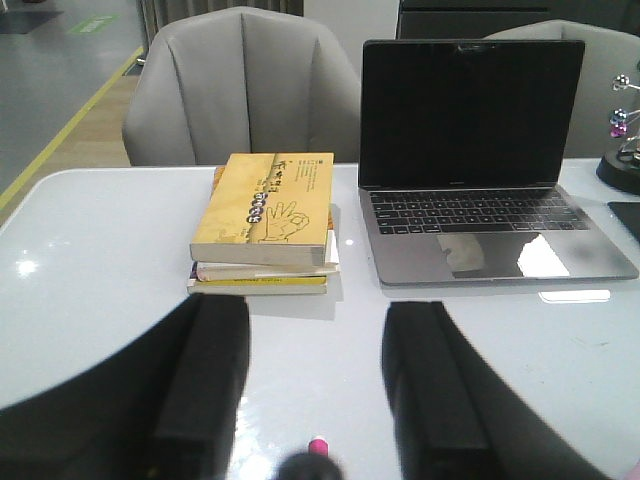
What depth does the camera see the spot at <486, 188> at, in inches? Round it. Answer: The depth is 29 inches.
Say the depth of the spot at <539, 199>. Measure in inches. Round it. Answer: Estimated at 28 inches.
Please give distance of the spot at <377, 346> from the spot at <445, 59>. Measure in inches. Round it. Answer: approx 15 inches
